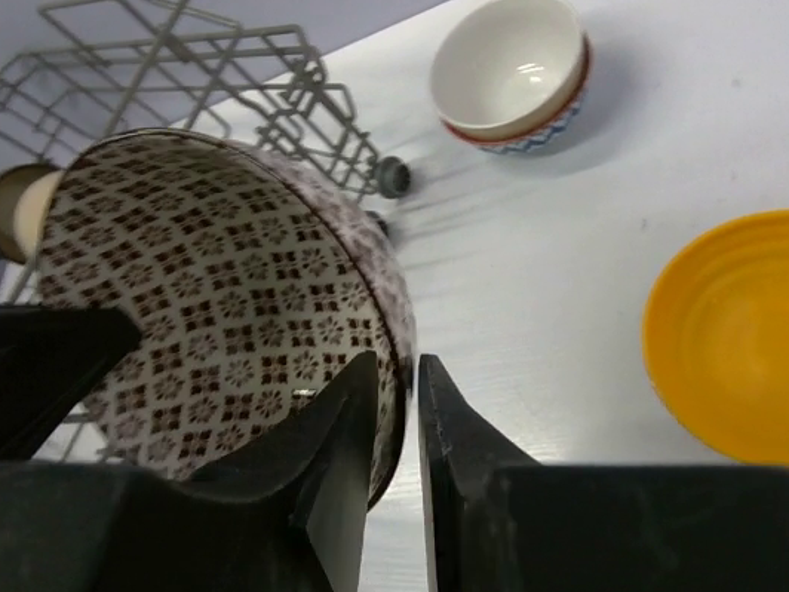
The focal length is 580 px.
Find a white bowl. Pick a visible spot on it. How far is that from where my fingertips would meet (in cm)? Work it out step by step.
Where the fingertips would meet: at (395, 369), depth ~ 14.9 cm
White bowl: at (504, 70), depth ~ 46.0 cm
Ahead = object depth - fingertip depth = 46.0 - 14.9 = 31.1 cm
Right of the fingertips ~ 7.6 cm
Down from the fingertips ~ -19.8 cm
Total distance = sqrt(ahead**2 + right**2 + down**2) = sqrt(31.1**2 + 7.6**2 + (-19.8)**2) = 37.6 cm
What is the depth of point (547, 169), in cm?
44.6
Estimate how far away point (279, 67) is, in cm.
63.6
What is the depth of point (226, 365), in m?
0.200
